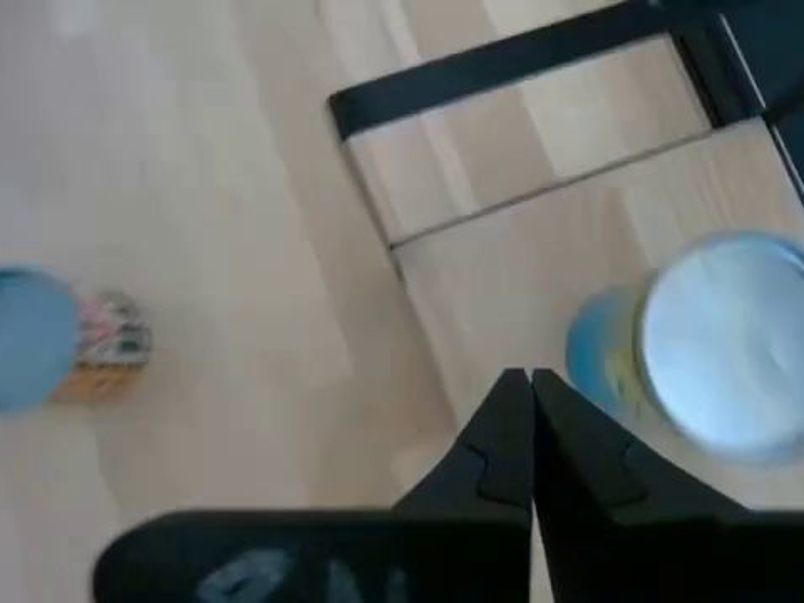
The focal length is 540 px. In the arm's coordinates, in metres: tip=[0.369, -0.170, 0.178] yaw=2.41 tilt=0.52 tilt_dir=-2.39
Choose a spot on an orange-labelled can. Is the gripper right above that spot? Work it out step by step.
Orange-labelled can: pixel (37, 340)
Spot straight below the gripper: (473, 387)
Error right in the picture ≈ -0.192 m
Error up in the picture ≈ 0.018 m
Picture right, in the arm's axes = (cos(yaw), sin(yaw)) = (cos(2.41), sin(2.41)) = (-0.744, 0.668)
Picture up, in the arm's axes = (-sin(yaw), cos(yaw)) = (-0.668, -0.744)
Move = error right × picture right + error up × picture up = -0.192 × (-0.744, 0.668) + 0.018 × (-0.668, -0.744) = (0.131, -0.142) m
New position = tip + move = (0.369, -0.170) + (0.131, -0.142) = (0.500, -0.312) m
Distance to move = √(0.131² + (-0.142)²) = 0.193 m
Lined up (within 0.02 m)? 0.193 ≥ 0.02, so no
